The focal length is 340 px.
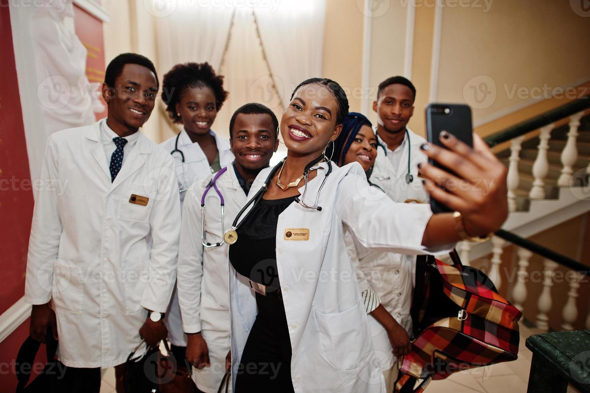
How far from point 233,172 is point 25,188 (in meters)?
1.13

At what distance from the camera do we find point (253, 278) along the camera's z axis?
1.12m

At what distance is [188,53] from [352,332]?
12.7 ft

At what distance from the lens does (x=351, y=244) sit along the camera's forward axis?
1.26 metres

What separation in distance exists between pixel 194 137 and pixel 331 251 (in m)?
1.41

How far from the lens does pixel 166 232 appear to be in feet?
4.74

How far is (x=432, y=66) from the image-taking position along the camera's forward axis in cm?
405

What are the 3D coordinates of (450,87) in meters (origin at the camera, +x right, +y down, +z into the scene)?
(1.91, -1.33, 4.13)

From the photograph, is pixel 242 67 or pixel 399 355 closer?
pixel 399 355

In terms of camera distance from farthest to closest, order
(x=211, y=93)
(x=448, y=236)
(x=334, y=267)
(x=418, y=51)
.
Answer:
(x=418, y=51) → (x=211, y=93) → (x=334, y=267) → (x=448, y=236)

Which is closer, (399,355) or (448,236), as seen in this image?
(448,236)

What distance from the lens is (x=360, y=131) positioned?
1.52 metres

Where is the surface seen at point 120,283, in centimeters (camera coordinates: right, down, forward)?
(-71, 36, 138)

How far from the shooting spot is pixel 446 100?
4.25m

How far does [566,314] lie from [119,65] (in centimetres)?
362

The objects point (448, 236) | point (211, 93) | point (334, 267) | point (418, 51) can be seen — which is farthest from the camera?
point (418, 51)

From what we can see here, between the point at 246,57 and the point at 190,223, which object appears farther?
the point at 246,57

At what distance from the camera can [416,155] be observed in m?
2.08

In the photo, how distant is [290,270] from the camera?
3.30 ft

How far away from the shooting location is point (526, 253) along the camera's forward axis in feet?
9.01

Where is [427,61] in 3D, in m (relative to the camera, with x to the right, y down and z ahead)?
(1.61, -1.64, 4.08)

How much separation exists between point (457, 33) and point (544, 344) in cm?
414

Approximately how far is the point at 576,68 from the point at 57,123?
5.67m
